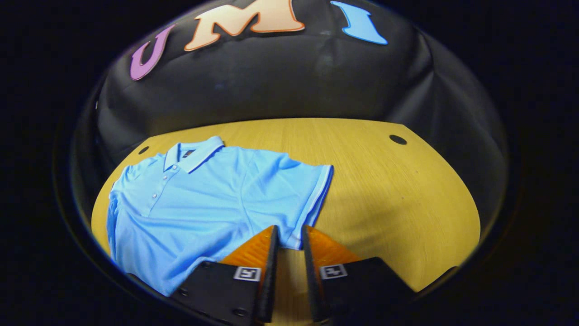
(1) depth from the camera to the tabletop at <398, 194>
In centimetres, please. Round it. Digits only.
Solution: 15
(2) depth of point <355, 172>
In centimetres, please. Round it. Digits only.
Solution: 20
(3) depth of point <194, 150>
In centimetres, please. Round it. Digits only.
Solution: 29
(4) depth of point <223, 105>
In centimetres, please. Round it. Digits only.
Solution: 37
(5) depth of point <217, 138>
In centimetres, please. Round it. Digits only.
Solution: 31
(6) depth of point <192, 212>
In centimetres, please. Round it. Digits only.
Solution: 15
